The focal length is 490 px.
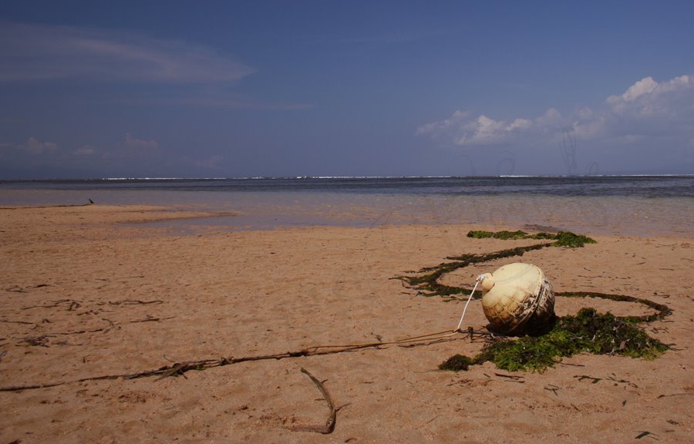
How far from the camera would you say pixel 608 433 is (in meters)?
3.48

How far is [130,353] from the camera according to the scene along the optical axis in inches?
206

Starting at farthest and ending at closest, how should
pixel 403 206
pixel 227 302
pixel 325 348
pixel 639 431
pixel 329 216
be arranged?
pixel 403 206 → pixel 329 216 → pixel 227 302 → pixel 325 348 → pixel 639 431

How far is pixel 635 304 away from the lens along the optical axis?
22.5ft

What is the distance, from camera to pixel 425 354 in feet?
16.5

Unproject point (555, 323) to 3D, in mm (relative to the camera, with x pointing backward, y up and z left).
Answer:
(-5648, -1165, -2396)

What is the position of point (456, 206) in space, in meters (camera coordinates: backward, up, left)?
(-27.53, 0.88, -6.11)

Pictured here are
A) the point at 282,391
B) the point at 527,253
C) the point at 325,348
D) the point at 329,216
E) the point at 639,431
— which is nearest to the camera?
the point at 639,431

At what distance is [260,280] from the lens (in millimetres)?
8773

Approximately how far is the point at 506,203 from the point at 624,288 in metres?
22.0

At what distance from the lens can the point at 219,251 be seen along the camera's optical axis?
1197cm

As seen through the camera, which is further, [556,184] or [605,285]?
[556,184]

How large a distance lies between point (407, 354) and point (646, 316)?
329cm

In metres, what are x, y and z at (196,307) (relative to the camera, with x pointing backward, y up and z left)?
(-7.07, -1.23, 2.17)

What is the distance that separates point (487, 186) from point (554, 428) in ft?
178

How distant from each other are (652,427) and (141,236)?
48.2ft

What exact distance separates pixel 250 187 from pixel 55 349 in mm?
58844

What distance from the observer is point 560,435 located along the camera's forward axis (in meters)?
3.46

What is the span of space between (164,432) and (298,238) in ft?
34.8

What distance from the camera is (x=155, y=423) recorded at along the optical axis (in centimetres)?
379

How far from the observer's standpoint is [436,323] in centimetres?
611

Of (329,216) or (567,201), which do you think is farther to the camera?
(567,201)

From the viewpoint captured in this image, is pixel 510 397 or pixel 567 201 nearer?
pixel 510 397
